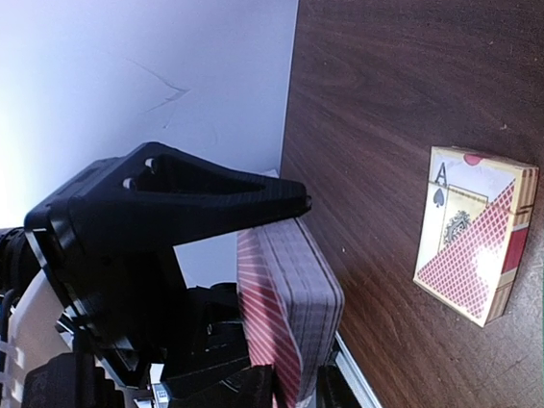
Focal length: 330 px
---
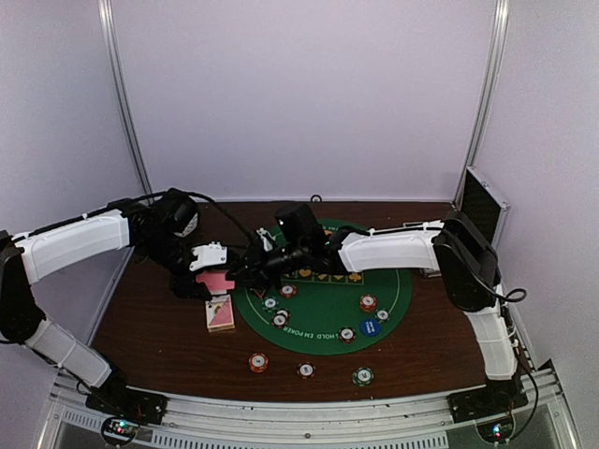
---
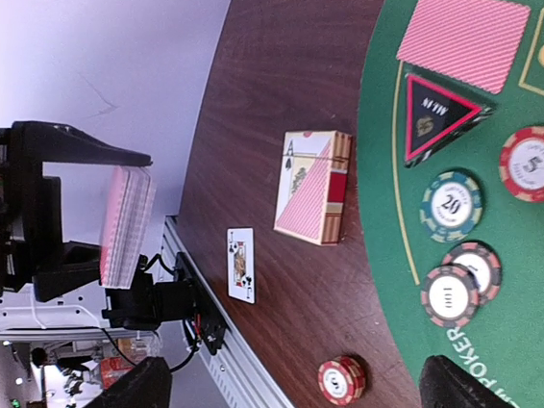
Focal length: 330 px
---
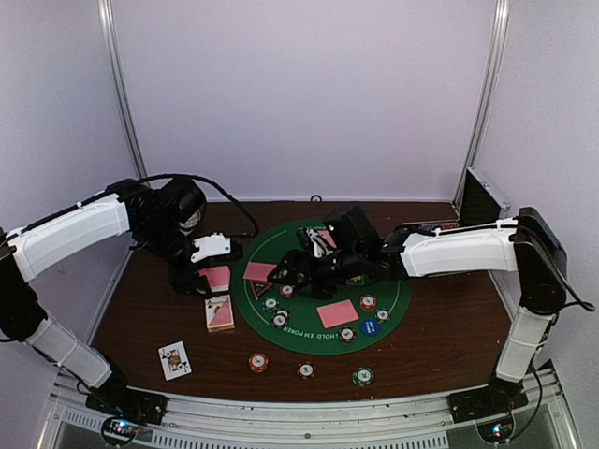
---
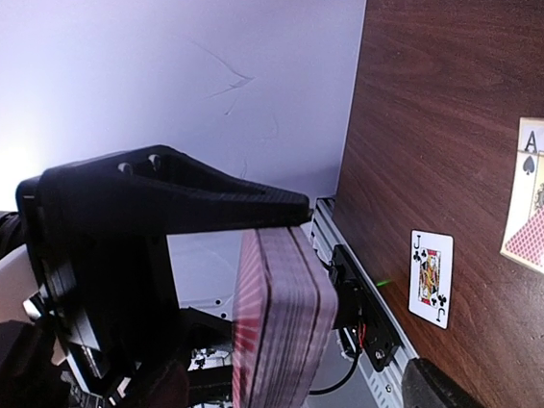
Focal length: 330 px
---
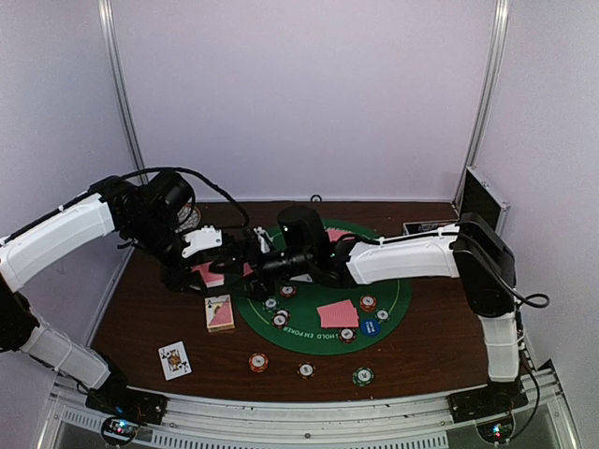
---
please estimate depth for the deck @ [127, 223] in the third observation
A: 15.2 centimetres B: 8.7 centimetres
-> A
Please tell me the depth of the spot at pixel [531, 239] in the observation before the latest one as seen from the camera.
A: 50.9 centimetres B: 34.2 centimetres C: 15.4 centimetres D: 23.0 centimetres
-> C
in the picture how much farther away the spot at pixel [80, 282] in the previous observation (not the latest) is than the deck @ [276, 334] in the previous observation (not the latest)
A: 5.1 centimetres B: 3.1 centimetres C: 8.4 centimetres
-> B
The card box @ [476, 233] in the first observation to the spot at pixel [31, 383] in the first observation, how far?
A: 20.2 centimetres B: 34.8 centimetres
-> A
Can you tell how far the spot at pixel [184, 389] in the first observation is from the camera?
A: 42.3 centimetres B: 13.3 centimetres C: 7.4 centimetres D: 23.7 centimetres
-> B
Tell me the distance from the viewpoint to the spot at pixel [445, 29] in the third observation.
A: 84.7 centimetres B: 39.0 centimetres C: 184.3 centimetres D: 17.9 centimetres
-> D
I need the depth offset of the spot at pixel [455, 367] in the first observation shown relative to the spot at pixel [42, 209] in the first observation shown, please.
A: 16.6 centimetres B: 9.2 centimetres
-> B
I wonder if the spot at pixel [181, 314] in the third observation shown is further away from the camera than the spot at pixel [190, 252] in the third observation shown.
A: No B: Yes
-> A
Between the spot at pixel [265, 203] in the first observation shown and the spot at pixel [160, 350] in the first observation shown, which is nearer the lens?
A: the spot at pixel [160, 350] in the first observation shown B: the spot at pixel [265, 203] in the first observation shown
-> B
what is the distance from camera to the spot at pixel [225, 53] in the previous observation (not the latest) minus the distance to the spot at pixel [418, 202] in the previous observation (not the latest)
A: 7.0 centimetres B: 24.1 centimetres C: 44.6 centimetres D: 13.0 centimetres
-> D
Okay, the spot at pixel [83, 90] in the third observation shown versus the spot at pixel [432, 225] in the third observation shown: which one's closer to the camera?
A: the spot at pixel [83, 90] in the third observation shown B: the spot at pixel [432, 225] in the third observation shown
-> B
